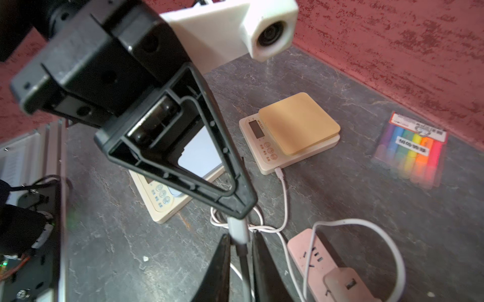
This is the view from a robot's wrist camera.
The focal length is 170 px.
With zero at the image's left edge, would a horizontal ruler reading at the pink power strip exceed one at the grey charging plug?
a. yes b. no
a
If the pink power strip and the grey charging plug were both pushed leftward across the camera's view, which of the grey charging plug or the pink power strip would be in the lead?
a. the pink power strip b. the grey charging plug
b
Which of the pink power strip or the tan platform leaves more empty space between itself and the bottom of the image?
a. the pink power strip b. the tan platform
b
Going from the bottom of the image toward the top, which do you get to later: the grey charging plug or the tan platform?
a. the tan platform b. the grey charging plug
a
